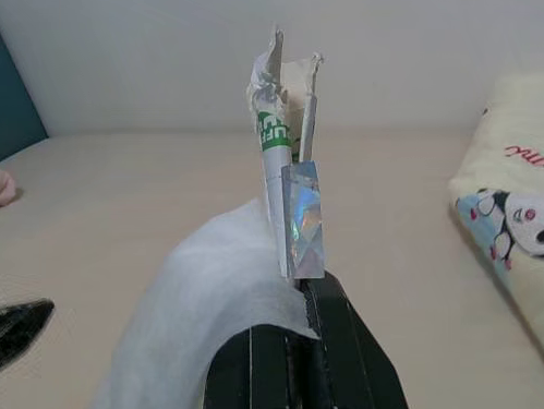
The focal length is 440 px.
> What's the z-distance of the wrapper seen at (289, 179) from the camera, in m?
0.104 m
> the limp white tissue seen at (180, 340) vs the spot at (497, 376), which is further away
The spot at (497, 376)
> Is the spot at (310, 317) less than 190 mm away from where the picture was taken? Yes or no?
Yes
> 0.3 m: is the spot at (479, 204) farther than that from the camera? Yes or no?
Yes
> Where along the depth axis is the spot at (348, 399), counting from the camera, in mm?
65 mm
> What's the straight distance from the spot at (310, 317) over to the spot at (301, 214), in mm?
26 mm
